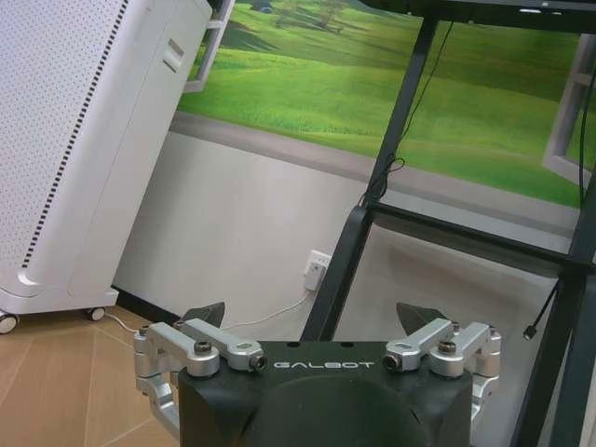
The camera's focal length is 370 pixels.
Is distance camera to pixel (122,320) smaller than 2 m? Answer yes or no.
yes
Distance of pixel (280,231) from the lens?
1.212 m or so.
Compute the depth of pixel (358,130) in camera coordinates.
The camera is 1.183 m from pixel (358,130).
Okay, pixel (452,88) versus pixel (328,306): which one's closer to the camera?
Pretty sure it's pixel (328,306).
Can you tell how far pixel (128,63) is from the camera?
About 0.923 m.
